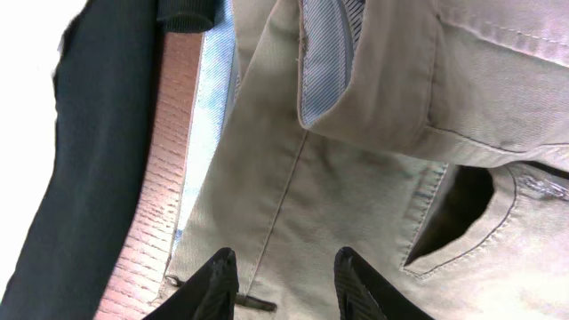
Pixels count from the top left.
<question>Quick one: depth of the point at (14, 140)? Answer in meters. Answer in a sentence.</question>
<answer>The distance from the camera to the point at (14, 140) is 0.131 meters.</answer>
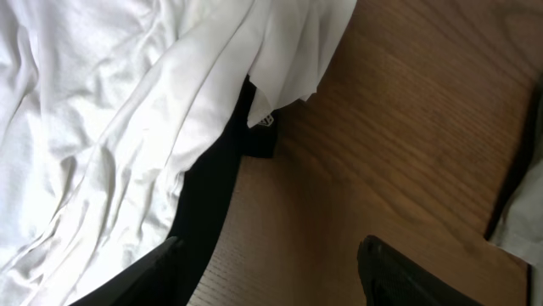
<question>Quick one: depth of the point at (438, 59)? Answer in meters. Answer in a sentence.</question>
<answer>The distance from the camera to the point at (438, 59) is 0.287 meters.</answer>
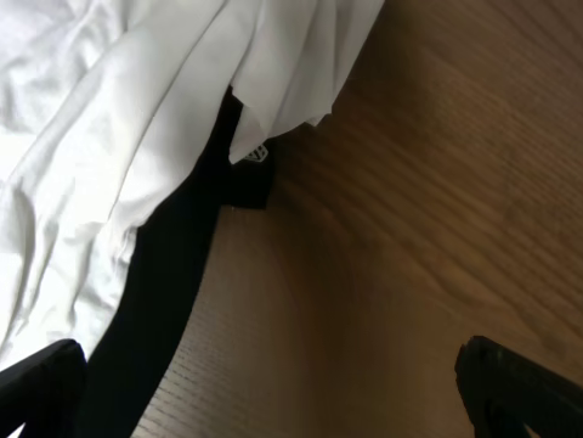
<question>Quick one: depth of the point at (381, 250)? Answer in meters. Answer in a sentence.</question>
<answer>The distance from the camera to the point at (381, 250) is 0.266 meters.</answer>
